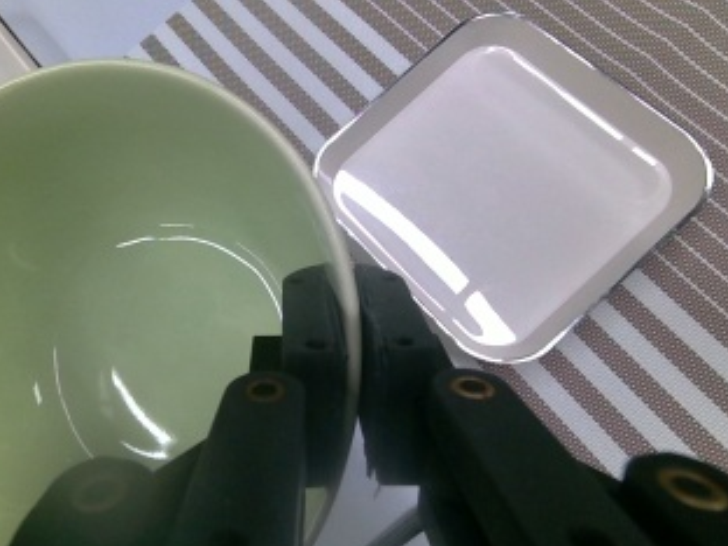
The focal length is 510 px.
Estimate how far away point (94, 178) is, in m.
0.12
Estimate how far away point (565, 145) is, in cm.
26.7
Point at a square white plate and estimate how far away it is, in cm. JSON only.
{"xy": [512, 173], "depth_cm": 27.0}
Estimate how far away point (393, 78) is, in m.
0.30
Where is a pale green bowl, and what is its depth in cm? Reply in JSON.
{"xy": [59, 313], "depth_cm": 14.8}
